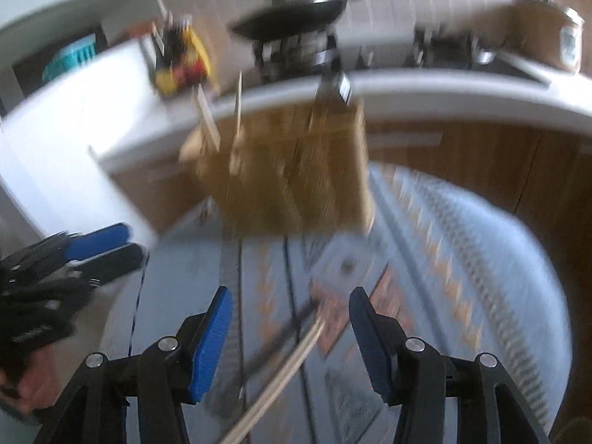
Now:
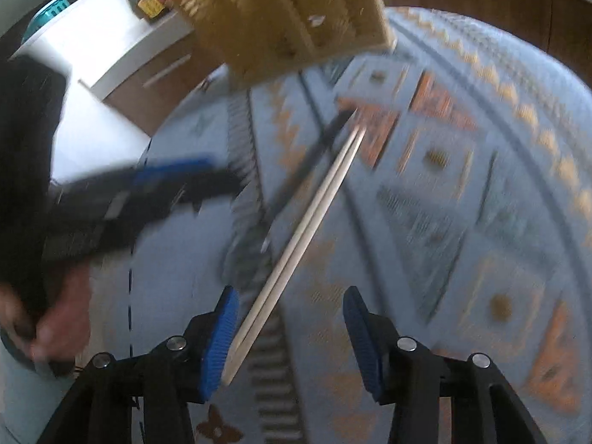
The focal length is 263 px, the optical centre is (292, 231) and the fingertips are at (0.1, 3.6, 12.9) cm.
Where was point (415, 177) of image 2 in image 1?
[353, 368]
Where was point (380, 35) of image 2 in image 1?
[360, 217]
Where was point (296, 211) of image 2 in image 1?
[267, 375]
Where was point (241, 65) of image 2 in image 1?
[237, 223]
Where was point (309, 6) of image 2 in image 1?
[302, 188]
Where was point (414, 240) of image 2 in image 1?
[341, 412]
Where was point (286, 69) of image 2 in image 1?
[274, 231]
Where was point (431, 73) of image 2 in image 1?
[392, 269]
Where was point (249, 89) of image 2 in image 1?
[241, 241]
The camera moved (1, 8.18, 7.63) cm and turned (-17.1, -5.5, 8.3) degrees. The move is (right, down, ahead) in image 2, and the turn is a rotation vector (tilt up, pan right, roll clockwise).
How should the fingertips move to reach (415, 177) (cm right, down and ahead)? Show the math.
Match in image 1: (353, 368)
Lens distortion: too large to triangulate
Estimated depth ≈ 15.3 cm
Right of the camera ≈ 7.9 cm
Down from the camera ≈ -3.4 cm
Offset = (right, down, depth) − fingertips = (7.9, -3.4, 15.3) − (0.1, 3.6, 12.9) = (7.8, -7.0, 2.4) cm
Is that point where the fingertips would close? no
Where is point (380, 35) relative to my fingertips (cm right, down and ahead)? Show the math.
Match in image 1: (360, 217)
Lens distortion: too large to triangulate
Estimated depth ≈ 19.3 cm
Right of the camera ≈ 8.6 cm
Down from the camera ≈ -19.1 cm
Offset = (right, down, depth) − fingertips = (8.6, -19.1, 19.3) − (0.1, 3.6, 12.9) = (8.5, -22.7, 6.4) cm
Is that point where the fingertips would close? no
